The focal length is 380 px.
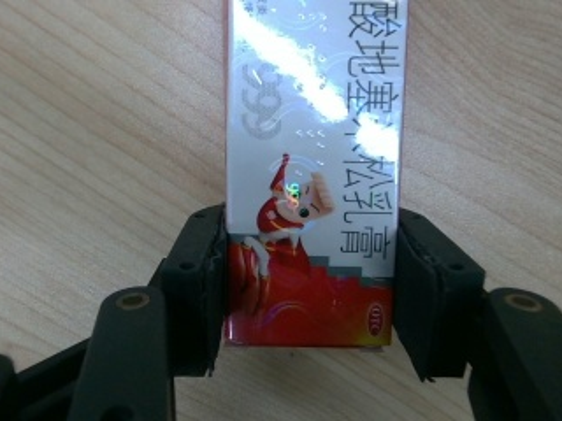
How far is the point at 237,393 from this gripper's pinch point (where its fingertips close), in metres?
0.055

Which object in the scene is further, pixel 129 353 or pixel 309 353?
pixel 309 353

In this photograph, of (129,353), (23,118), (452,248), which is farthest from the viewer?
(23,118)

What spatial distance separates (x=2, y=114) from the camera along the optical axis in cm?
10.9

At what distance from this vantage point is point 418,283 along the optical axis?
7.8 centimetres

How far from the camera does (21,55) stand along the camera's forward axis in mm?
107

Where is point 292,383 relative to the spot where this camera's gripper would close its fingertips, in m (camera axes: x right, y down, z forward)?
(-0.002, 0.047, 0.006)

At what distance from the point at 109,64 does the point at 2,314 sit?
0.084m

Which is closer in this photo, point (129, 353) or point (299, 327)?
point (129, 353)

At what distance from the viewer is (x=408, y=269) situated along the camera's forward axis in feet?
0.269

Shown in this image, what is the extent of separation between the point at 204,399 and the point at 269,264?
6.1 centimetres

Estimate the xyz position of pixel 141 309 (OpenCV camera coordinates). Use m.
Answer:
(-0.025, 0.018, 0.067)

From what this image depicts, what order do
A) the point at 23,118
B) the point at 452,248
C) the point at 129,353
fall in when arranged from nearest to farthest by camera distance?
the point at 129,353
the point at 452,248
the point at 23,118

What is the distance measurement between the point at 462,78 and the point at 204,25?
0.074m

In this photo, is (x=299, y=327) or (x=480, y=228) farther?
(x=480, y=228)

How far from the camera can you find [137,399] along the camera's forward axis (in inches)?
1.95

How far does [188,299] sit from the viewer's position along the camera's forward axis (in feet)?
0.237

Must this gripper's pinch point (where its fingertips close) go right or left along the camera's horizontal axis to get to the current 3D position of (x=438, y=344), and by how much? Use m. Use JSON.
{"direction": "right", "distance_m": 0.025}

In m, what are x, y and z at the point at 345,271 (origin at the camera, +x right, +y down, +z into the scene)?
(0.014, 0.014, 0.086)

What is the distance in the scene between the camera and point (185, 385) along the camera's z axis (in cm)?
11.8

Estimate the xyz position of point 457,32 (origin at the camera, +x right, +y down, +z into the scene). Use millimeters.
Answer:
(49, -49, 106)

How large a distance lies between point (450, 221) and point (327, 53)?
0.207 ft

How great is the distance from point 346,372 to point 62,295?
0.091 meters

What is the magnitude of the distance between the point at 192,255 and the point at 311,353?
6.0 centimetres

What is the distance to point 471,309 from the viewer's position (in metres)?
0.072

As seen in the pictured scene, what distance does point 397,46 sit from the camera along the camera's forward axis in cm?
7.8

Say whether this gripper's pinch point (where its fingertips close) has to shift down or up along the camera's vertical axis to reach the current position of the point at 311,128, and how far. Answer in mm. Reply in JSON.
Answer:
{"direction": "up", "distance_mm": 24}
